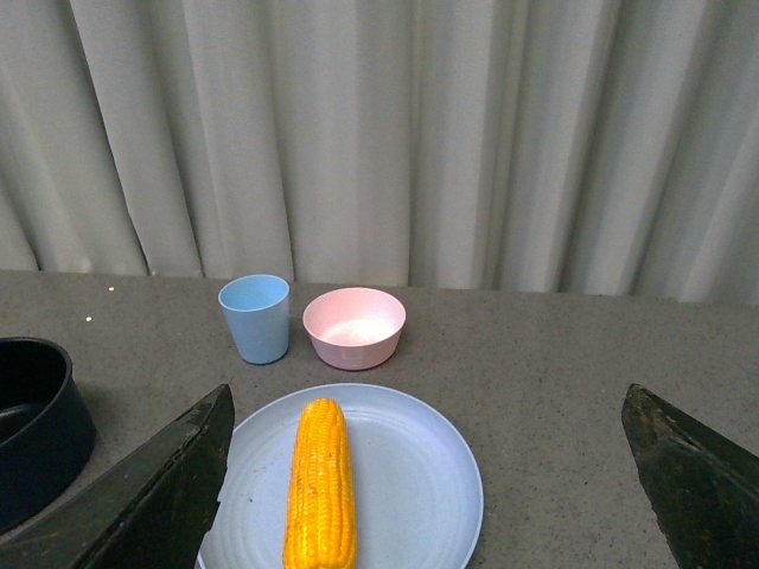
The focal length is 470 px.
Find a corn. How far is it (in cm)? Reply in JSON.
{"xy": [320, 528], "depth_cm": 31.7}
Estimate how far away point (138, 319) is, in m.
0.62
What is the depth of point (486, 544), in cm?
35.8
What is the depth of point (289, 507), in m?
0.34
